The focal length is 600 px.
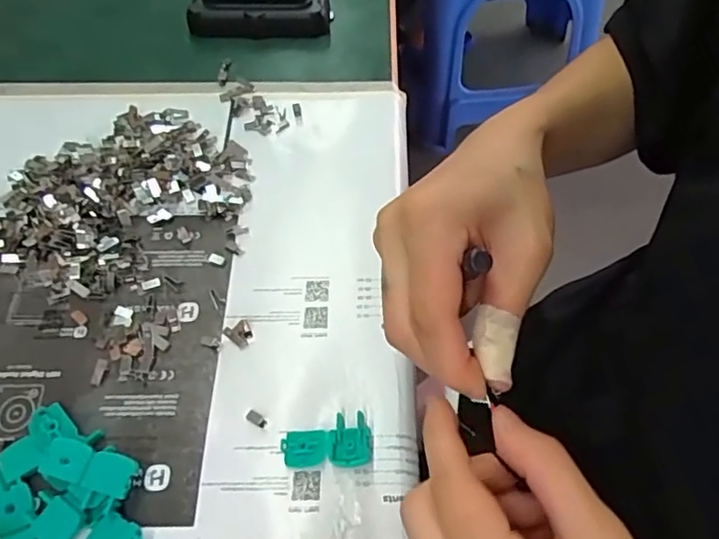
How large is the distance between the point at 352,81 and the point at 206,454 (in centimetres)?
27.7

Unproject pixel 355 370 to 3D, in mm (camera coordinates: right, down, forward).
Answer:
(-2, 54, 327)

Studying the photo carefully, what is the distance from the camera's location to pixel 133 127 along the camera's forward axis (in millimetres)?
421

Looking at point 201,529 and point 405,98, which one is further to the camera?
point 405,98

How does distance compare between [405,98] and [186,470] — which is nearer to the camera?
[186,470]

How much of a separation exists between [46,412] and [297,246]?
15.9cm

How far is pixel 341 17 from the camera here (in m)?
0.482

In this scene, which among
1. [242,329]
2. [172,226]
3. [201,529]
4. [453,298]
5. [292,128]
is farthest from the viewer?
[292,128]

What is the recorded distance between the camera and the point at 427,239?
0.737ft

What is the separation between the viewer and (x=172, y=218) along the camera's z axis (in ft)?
1.256

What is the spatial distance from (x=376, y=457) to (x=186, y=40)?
1.149 feet

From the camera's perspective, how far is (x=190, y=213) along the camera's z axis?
387 mm

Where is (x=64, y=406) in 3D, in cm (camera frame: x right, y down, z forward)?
(-15.3, 7.1, 32.1)

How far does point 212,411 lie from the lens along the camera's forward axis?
319 millimetres

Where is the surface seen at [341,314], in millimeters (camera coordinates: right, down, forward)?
(-10, 25, 345)

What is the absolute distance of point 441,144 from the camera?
1.284 metres

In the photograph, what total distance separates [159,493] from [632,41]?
0.359m

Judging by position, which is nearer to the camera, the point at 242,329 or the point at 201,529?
the point at 201,529

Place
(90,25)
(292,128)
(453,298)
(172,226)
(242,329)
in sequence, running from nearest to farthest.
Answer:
(453,298) < (242,329) < (172,226) < (292,128) < (90,25)

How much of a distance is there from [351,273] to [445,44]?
35.78 inches

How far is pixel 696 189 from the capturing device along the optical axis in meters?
0.265

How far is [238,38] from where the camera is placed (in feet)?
1.538

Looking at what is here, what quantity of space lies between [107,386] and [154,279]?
0.219ft
